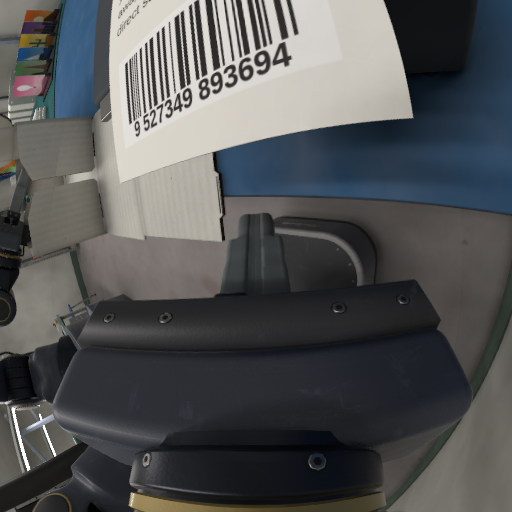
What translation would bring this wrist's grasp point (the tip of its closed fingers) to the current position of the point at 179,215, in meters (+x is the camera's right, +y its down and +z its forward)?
(-0.054, -0.010, 0.012)

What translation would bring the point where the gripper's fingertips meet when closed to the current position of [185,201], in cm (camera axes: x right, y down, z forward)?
(-4.7, -1.8, 0.4)

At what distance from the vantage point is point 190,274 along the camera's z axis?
63.84 inches

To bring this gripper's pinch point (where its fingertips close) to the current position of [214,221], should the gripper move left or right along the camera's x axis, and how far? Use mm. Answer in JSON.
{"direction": "left", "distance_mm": 25}

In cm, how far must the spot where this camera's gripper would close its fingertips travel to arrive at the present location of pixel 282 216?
83.8

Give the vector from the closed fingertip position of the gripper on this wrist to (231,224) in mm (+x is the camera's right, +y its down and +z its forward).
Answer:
(-120, -136, 1108)

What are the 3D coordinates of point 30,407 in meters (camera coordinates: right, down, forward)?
(-0.490, 0.329, 0.351)

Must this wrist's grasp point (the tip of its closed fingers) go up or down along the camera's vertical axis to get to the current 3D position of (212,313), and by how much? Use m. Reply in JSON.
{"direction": "down", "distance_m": 0.034}

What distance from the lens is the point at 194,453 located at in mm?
35

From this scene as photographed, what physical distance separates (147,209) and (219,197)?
8.8 cm

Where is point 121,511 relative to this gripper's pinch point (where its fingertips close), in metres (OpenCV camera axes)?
(-0.158, 0.317, 0.009)

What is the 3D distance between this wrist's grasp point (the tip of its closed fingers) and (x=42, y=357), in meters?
0.542

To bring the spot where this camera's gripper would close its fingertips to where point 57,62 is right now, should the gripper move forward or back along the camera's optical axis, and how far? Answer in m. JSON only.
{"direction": "forward", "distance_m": 0.174}

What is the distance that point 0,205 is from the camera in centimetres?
256.4

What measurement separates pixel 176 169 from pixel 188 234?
0.045 meters

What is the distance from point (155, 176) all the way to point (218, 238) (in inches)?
3.02

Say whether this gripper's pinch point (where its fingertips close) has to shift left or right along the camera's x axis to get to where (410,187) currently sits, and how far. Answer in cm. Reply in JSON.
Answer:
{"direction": "right", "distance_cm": 5.9}

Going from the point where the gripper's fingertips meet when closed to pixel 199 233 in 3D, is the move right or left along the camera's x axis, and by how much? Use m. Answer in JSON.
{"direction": "left", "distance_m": 0.037}

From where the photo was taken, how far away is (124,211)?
232mm

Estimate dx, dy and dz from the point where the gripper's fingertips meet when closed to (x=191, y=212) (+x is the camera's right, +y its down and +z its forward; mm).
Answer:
(-43, -11, 3)
